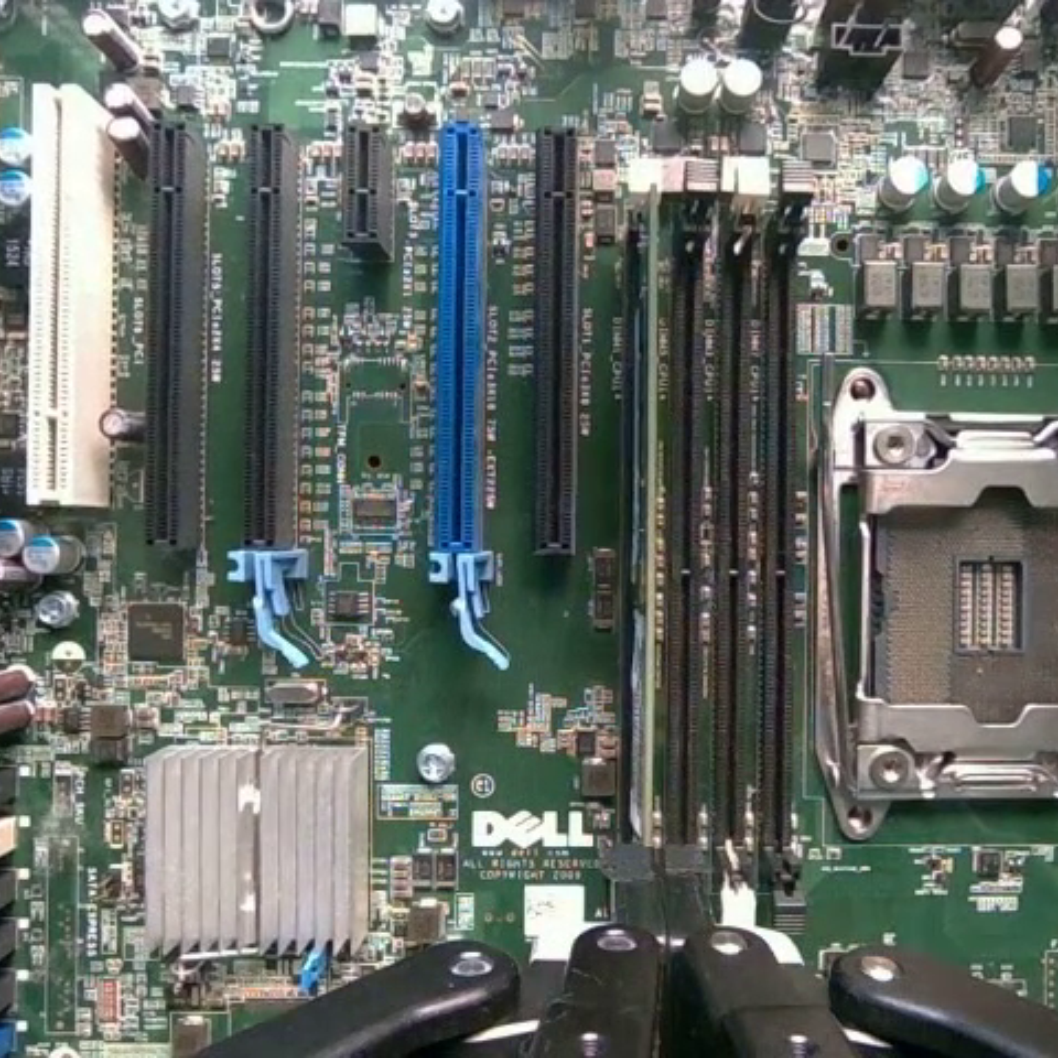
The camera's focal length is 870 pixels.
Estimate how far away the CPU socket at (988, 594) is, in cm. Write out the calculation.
True size ≈ 8.3 cm
Edges: (988, 417), (988, 799)
Size in the image = 799 - 417 = 382 px
Distance from the camera = focal length · true size / size in the image = 870 · 8.3 / 382 = 18.9 cm
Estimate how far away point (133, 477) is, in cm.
18.9
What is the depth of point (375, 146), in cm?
18.2
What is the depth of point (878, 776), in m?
0.19
